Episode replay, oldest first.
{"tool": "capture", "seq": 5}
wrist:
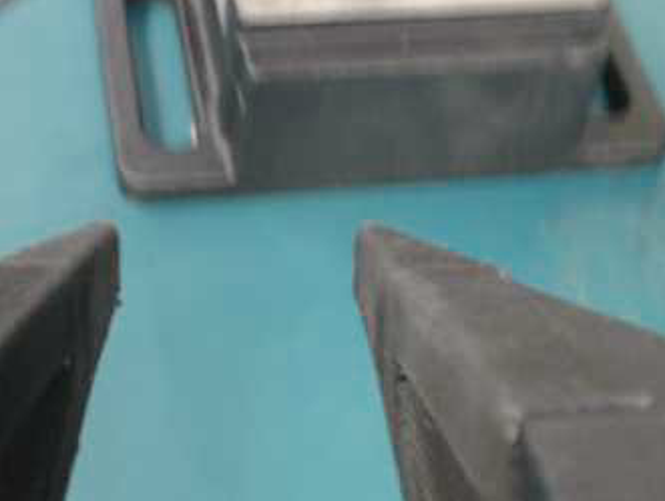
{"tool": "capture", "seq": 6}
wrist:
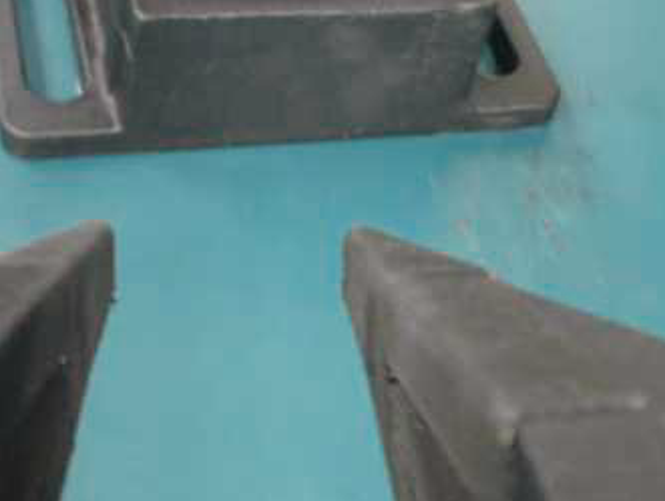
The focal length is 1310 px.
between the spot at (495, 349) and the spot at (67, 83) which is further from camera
the spot at (67, 83)

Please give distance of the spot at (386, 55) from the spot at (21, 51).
106 millimeters

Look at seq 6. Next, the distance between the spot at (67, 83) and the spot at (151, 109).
40 millimeters

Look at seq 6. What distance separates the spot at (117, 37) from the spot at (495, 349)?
266 millimeters

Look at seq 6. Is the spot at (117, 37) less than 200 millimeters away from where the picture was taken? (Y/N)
N

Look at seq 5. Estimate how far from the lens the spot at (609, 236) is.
378 millimeters

